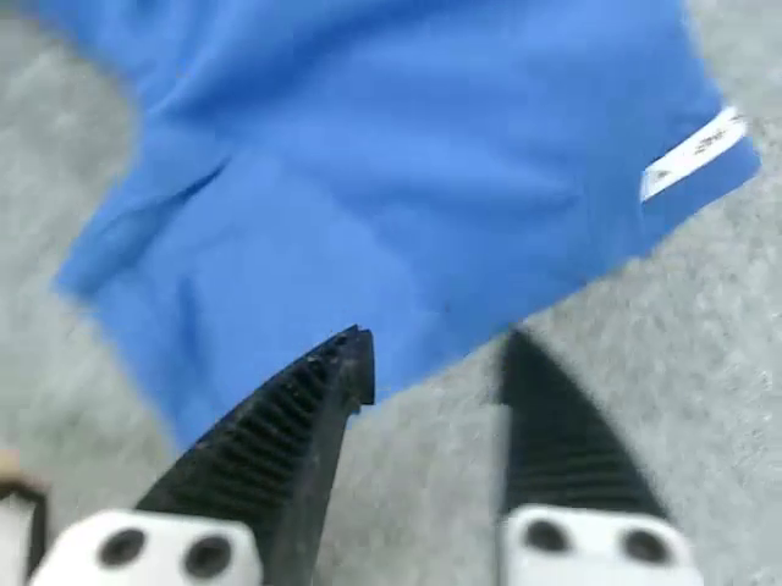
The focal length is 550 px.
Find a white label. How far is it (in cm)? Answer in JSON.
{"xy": [697, 151], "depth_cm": 22.0}
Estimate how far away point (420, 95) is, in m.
0.19
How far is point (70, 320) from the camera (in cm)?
18.5
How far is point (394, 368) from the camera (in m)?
0.22
